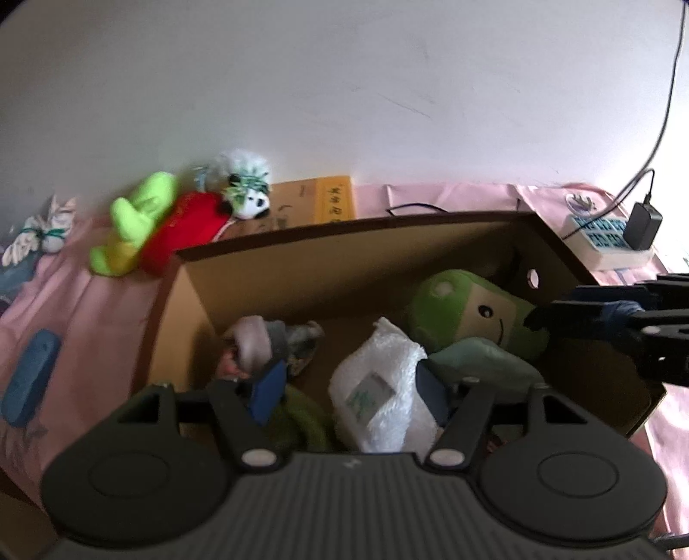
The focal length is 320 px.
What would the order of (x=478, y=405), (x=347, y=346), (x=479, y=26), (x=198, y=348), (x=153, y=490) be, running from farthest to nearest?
(x=479, y=26)
(x=347, y=346)
(x=198, y=348)
(x=478, y=405)
(x=153, y=490)

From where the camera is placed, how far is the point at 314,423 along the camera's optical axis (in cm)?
17.7

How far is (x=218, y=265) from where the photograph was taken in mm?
244

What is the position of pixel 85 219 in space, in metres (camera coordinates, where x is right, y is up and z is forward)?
(-0.555, 0.137, 0.475)

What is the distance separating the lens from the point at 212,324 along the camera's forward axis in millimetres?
288

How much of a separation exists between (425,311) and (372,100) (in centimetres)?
33.8

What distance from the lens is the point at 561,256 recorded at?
0.760ft

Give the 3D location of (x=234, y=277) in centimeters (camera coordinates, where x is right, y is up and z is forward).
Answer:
(-10.1, 0.7, 25.6)

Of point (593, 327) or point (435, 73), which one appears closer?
point (593, 327)

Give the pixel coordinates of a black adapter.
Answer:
(642, 224)

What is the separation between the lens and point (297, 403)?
0.187 metres

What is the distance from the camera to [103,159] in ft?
1.331

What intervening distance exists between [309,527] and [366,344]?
166 millimetres

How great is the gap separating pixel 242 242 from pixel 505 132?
46.1cm

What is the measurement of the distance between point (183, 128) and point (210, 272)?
0.321 m

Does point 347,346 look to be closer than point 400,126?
Yes

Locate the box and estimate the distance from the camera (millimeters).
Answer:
(302,267), 263 millimeters

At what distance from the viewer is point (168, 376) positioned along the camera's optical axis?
18.6cm

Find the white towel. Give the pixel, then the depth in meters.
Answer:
(379, 401), 0.160 meters

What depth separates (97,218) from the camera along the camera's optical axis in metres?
0.476
